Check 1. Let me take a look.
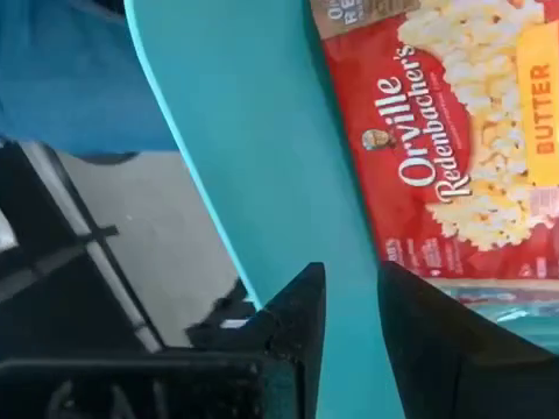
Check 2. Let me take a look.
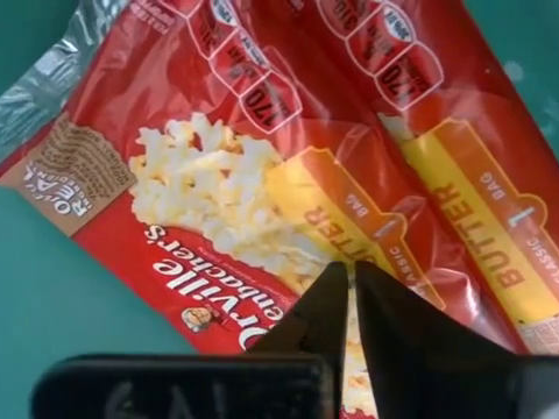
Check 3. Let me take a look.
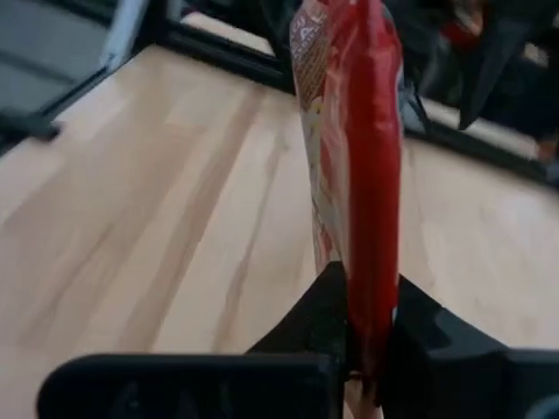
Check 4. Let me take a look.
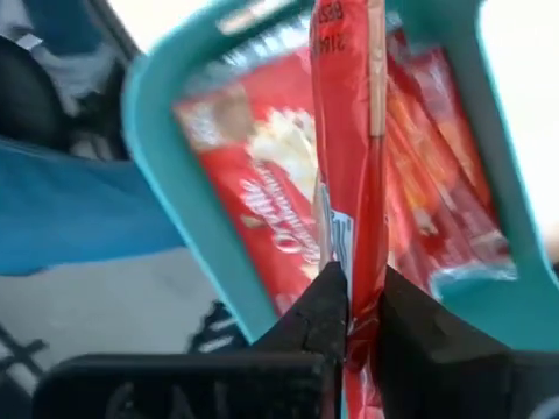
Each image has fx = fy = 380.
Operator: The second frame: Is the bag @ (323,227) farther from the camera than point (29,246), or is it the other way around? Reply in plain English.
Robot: point (29,246)
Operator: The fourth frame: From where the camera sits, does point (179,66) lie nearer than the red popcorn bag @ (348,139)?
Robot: no
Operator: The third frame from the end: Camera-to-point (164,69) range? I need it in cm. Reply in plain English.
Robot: 10.2 cm or so.
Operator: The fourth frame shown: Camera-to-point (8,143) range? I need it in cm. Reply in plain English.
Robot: Maybe 54.8 cm.
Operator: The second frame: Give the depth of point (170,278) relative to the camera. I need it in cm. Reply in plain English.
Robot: That's 12.2 cm.
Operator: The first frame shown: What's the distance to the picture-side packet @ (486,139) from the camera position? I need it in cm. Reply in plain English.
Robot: Roughly 13.4 cm from the viewpoint.
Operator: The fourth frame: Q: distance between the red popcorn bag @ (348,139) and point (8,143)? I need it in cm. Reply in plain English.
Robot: Around 61.0 cm, point to point.
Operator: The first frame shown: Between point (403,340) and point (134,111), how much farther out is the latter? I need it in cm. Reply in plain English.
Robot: My estimate is 39.3 cm.
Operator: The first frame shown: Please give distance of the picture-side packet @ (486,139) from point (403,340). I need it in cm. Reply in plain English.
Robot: That's roughly 9.0 cm.
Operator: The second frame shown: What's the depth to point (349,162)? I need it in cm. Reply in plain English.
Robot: Its depth is about 9.4 cm.
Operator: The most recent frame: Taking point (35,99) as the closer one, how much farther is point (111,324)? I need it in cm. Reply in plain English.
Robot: Point (111,324) is farther by 83.1 cm.
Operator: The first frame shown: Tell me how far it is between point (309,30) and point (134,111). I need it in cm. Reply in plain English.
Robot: I'd say 37.1 cm.
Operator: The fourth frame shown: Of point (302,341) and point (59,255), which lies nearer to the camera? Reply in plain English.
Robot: It's point (302,341).
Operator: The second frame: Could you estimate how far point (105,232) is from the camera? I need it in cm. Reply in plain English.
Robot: About 12.1 cm.
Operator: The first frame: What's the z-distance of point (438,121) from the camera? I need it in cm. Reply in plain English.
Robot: About 13.9 cm.
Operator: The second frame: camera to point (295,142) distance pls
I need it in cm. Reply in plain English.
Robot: I'd say 9.6 cm.
